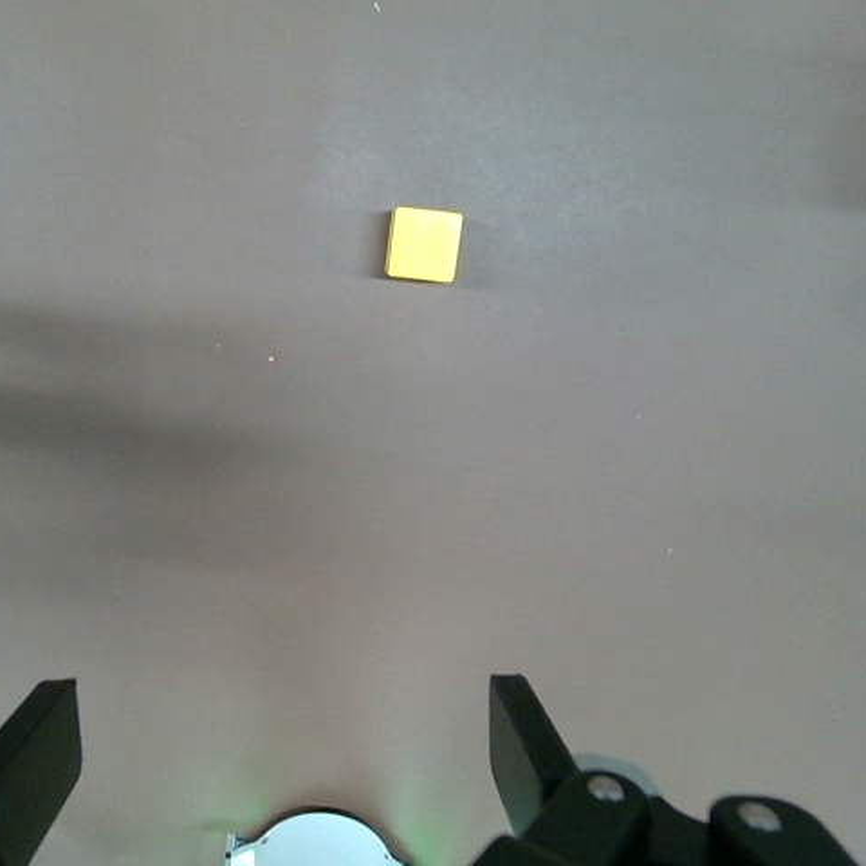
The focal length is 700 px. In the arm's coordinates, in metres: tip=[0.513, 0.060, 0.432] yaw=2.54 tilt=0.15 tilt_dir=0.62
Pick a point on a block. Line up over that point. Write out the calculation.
Block: at (424, 244)
Spot straight below the gripper: (338, 374)
Gap right in the image ≈ 0.065 m
Gap up in the image ≈ 0.103 m
Image right, in the arm's axes = (cos(yaw), sin(yaw)) = (cos(2.54), sin(2.54)) = (-0.824, 0.566)
Image up, in the arm's axes = (-sin(yaw), cos(yaw)) = (-0.566, -0.824)
Move = gap right × image right + gap up × image up = 0.065 × (-0.824, 0.566) + 0.103 × (-0.566, -0.824) = (-0.112, -0.048) m
Goal = tip + move = (0.513, 0.060) + (-0.112, -0.048) = (0.401, 0.012) m
Length of the move = √((-0.112)² + (-0.048)²) = 0.122 m
Lined up before the move (within 0.02 m)? 0.122 ≥ 0.02, so no
